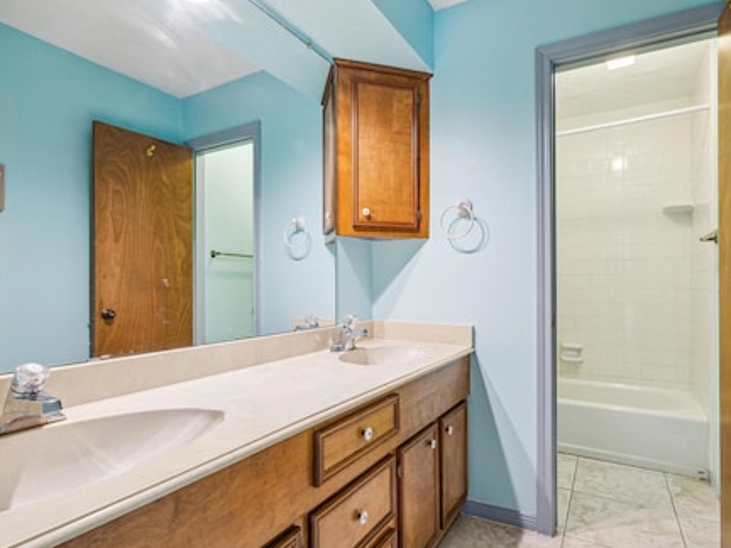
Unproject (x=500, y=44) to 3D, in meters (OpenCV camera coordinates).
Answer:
(0.61, -1.03, 1.86)

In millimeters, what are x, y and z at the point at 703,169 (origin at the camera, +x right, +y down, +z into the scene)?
(2066, -632, 2446)

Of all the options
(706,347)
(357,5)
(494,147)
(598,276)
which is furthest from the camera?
(598,276)

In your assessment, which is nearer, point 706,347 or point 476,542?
point 476,542

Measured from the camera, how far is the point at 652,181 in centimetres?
295

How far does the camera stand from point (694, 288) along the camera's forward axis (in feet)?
8.92

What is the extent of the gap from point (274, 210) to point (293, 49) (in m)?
0.65

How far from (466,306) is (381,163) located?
779 millimetres

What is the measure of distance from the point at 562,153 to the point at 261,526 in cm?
335

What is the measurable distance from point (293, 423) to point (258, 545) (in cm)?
23

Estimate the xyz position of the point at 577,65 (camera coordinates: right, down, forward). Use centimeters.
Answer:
(92, -90, 176)

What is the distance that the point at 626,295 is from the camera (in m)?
3.02

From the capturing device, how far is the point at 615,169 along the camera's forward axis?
10.1 ft

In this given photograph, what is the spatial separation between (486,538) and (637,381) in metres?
1.95

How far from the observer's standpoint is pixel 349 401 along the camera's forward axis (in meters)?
1.01

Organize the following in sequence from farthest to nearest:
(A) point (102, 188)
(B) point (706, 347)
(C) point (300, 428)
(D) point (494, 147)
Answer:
(B) point (706, 347) → (D) point (494, 147) → (A) point (102, 188) → (C) point (300, 428)

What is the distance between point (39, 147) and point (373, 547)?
4.33 feet

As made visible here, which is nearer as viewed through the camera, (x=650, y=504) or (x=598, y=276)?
(x=650, y=504)

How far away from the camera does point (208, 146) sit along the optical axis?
139 cm

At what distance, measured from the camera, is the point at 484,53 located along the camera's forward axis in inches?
74.7

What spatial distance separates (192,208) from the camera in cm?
136

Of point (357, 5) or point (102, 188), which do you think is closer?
point (102, 188)

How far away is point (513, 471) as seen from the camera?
1.82 m
